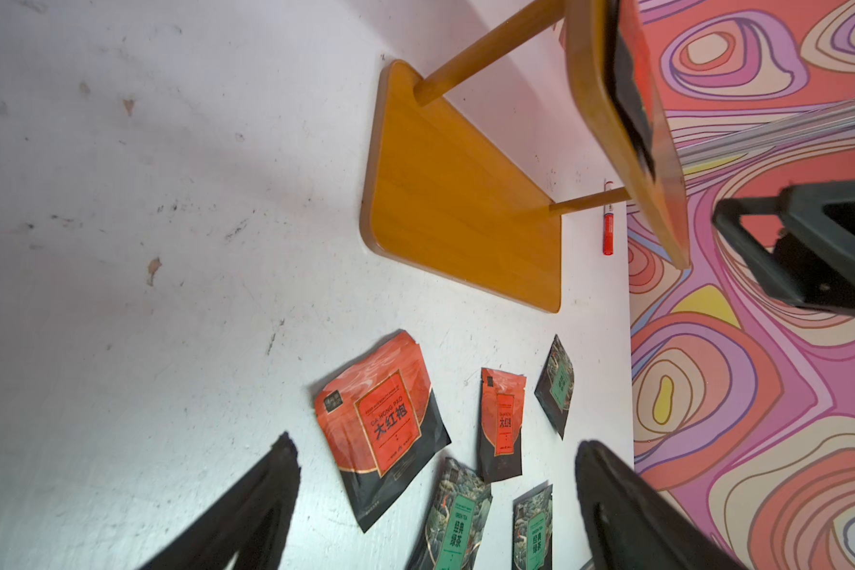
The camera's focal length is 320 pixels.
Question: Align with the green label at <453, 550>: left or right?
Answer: right

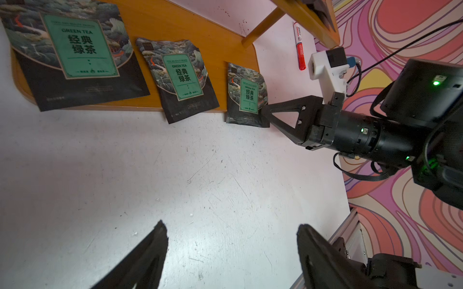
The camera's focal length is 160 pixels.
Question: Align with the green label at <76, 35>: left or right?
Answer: left

